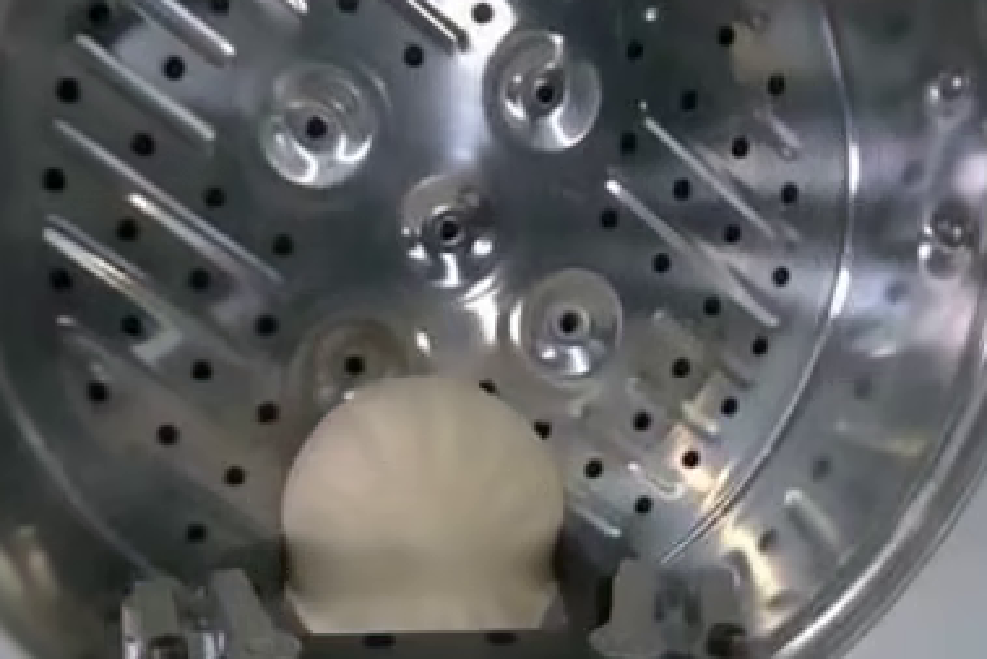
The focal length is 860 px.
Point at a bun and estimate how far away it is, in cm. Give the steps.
Location: (420, 506)
Opposite edges: (282, 504), (563, 504)
Apparent size = 563 - 282 = 281 px
Actual size ≈ 7.7 cm
Distance from the camera = focal length × actual size / apparent size = 860 × 7.7 / 281 = 23.6 cm
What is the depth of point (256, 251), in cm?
26.1
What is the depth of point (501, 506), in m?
0.23
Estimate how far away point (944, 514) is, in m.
0.24
